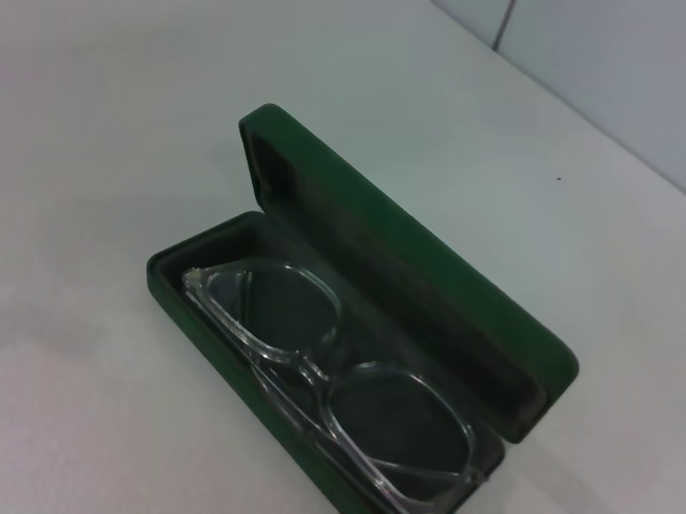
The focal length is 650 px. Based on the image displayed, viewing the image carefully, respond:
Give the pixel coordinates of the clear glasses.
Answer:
(315, 367)

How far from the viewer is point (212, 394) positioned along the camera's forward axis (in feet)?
0.869

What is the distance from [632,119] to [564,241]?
4.42 inches

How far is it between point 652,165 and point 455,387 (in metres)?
0.249

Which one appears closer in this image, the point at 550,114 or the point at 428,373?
the point at 428,373

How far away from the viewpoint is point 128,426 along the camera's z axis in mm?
250

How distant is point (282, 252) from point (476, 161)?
15.8cm

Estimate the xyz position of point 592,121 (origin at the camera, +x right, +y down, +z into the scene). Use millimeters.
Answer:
(164, -94, 445)

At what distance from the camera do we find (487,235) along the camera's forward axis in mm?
359

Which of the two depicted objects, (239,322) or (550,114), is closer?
(239,322)

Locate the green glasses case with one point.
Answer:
[429,280]

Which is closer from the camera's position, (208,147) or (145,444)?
(145,444)

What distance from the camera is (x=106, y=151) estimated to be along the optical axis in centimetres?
34.5

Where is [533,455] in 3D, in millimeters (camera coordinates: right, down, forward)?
(77, 83, 274)

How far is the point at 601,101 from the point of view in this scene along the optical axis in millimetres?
432

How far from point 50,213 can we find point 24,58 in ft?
0.434

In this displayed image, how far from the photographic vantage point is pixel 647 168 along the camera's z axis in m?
0.426

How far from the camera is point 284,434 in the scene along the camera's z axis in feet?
0.820

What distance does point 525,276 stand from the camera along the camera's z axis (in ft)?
1.126
